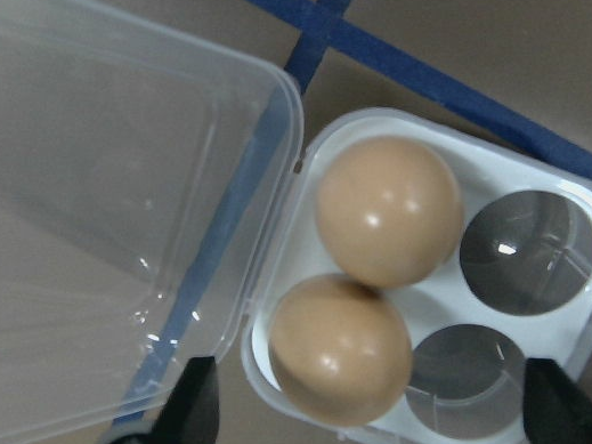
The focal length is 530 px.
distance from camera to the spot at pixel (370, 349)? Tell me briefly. I'd estimate 5.7 inches.
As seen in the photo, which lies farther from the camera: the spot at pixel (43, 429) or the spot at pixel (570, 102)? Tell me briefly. The spot at pixel (43, 429) is the farther one.
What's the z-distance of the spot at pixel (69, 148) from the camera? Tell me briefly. 7.6 inches from the camera.
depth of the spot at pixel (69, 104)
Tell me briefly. It's about 7.5 inches away.
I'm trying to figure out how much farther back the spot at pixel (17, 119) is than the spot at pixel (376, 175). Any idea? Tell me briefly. Just about 2.2 inches.
